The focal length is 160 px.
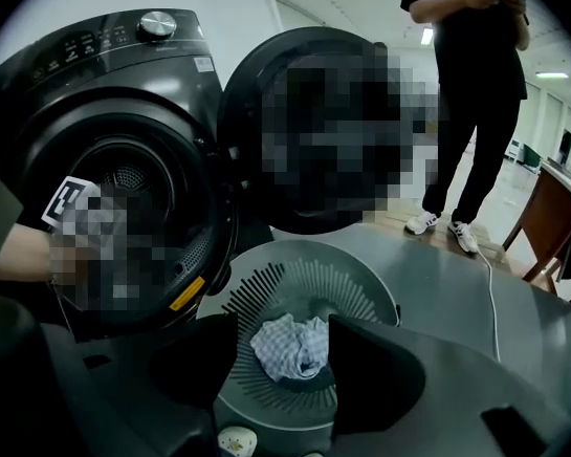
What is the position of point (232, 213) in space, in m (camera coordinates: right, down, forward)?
(-0.129, -0.038, 0.370)

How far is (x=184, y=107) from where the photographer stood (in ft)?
0.702

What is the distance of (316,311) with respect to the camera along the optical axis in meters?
0.475

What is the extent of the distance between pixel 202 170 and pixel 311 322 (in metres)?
0.489

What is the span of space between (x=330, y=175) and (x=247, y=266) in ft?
0.905

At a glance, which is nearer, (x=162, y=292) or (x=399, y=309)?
(x=399, y=309)

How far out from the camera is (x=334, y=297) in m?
0.421

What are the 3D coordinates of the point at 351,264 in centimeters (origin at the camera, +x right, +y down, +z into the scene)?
(13.1, 7.0, 29.4)

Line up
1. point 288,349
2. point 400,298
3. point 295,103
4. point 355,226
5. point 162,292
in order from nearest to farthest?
point 295,103 < point 162,292 < point 288,349 < point 400,298 < point 355,226

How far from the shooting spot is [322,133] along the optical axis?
0.252 metres

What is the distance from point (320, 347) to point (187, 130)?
0.557 m

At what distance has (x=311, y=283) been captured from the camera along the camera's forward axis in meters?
0.438

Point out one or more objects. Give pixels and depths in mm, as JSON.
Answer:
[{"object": "cloth", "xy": [291, 347], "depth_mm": 334}]

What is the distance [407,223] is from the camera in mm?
787

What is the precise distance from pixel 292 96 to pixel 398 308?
14.18 inches

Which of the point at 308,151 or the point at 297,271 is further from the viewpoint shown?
the point at 297,271

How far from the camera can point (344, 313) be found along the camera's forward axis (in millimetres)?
419

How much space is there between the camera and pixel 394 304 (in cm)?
19.3
